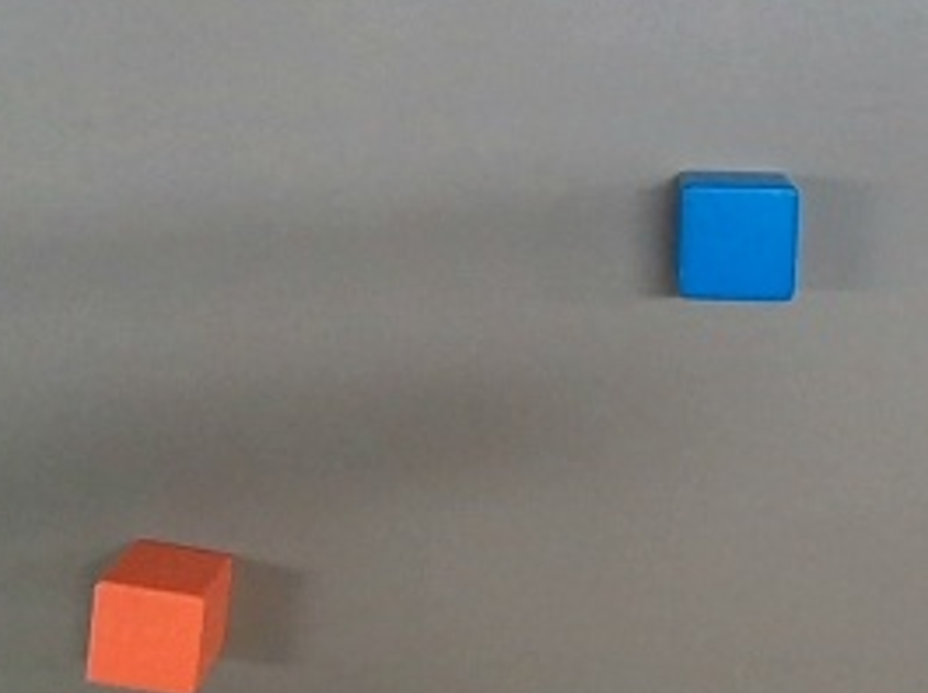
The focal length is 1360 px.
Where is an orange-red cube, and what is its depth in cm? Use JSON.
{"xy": [159, 600], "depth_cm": 60.4}
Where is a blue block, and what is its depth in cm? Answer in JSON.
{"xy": [737, 215], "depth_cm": 57.2}
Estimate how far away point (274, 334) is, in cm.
63.1
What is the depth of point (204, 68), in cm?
60.9
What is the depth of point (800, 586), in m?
0.652
